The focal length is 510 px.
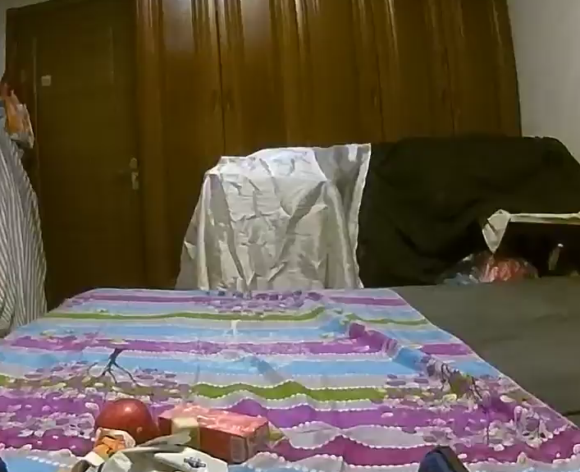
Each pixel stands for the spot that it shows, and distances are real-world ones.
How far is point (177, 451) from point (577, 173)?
6.817ft

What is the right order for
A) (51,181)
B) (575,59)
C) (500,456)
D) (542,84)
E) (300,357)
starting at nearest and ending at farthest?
(500,456) → (300,357) → (575,59) → (542,84) → (51,181)

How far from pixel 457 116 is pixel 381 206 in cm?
77.8

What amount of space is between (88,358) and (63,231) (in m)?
2.135

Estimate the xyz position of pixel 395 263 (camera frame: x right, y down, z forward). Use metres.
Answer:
(0.405, 0.099, 1.905)

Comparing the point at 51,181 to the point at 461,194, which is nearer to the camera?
the point at 461,194

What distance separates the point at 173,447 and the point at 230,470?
87 millimetres

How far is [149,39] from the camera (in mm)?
2255

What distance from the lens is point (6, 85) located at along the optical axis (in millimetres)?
2628

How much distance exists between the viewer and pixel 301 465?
1.611 ft

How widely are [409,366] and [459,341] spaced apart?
0.655 feet

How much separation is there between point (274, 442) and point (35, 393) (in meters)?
0.387

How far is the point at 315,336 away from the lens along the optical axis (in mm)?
999

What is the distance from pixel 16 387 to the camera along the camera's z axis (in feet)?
2.246

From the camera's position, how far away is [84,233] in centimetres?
274.3

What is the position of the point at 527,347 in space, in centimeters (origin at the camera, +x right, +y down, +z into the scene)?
(47.5, 20.0, 90.1)

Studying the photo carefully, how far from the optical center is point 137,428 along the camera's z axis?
1.621ft

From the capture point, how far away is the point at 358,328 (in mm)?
984

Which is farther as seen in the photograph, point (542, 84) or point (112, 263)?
point (112, 263)

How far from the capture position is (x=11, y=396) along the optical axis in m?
0.654

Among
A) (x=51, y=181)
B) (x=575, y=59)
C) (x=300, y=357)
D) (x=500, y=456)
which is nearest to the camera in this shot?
(x=500, y=456)

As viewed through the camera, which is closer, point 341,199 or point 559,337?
point 559,337

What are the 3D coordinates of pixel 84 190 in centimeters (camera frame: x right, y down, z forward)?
(-116.5, -28.4, 273.8)
